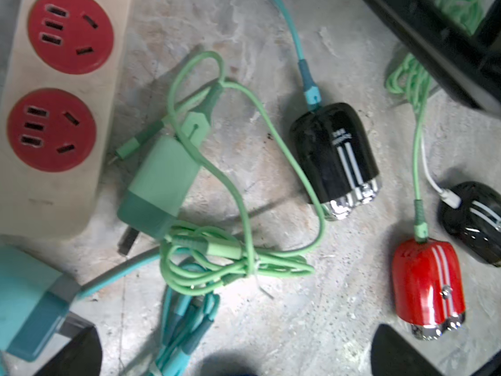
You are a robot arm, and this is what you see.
Measuring the power strip's sideways offset from the gripper along the camera's right-to-left axis, is it positive or negative? positive
Which side of the green adapter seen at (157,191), right or left in the camera view, faces away from the power strip? right
To put the green adapter dead centre, is aiming the camera a bit more to the left the correct fix? yes
If you crop this photo a little at a time from the top edge, which of the green adapter or the power strip gets cut off first? the power strip
In a top-to-bottom list of what's in the photo, would the green adapter be placed after the power strip? yes
